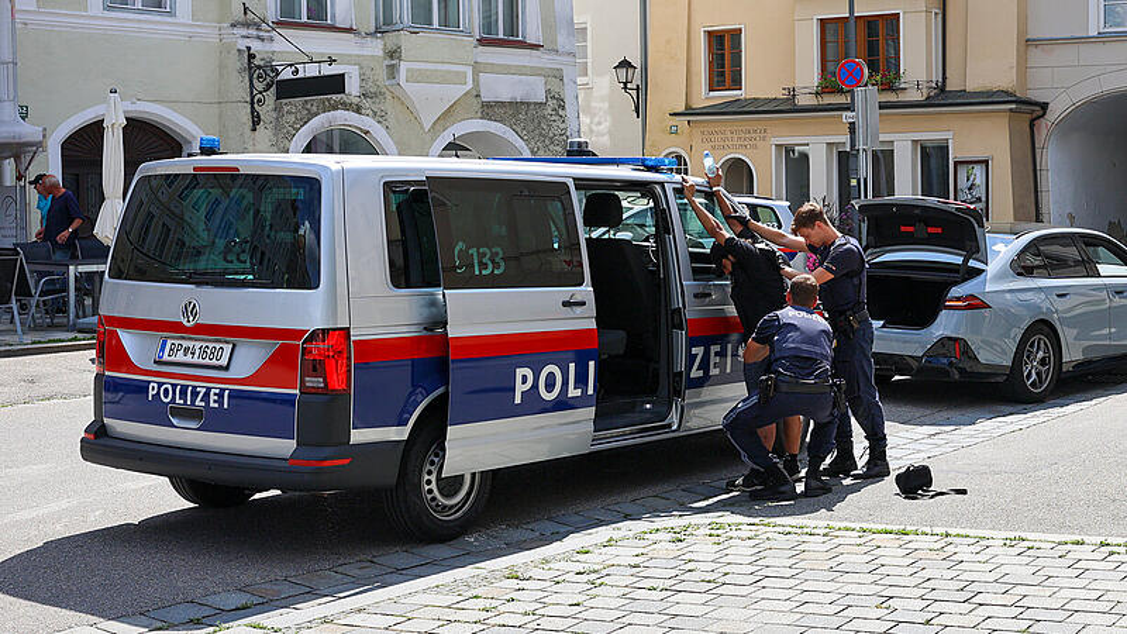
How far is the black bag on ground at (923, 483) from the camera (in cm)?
922.7
